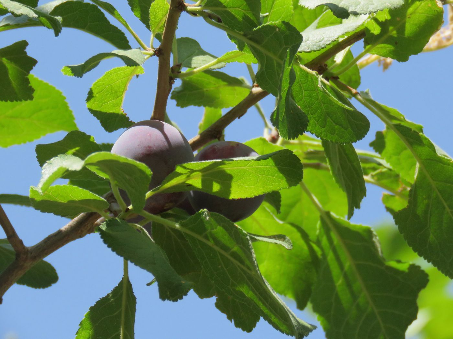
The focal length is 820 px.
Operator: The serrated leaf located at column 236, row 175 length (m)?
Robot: 0.064 m
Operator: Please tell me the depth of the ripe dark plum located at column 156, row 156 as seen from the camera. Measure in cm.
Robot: 36.5 cm
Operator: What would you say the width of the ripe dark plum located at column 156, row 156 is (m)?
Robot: 0.041 m
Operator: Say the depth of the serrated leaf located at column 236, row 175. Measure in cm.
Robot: 35.7 cm
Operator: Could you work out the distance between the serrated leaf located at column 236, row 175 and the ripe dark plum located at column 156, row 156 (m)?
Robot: 0.038 m
